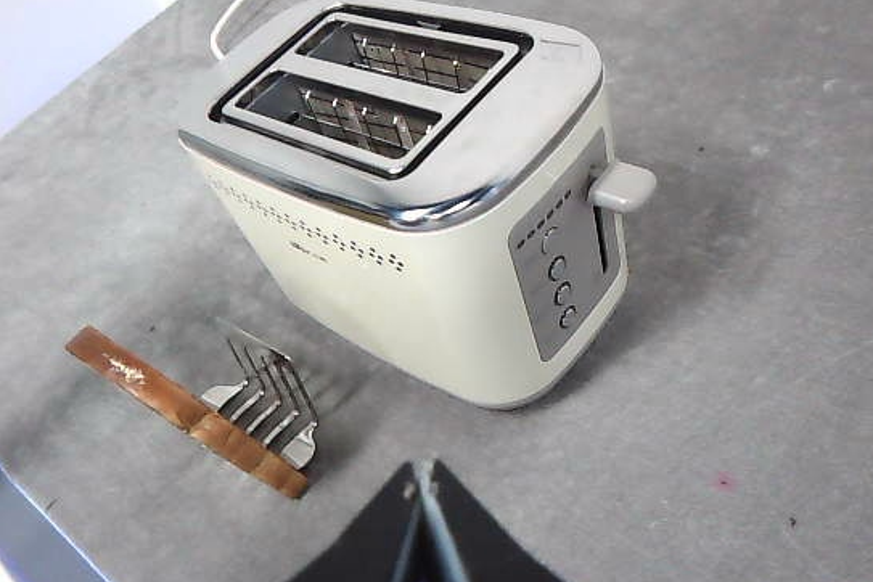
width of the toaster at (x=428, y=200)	28.1cm
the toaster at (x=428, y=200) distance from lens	32.2cm
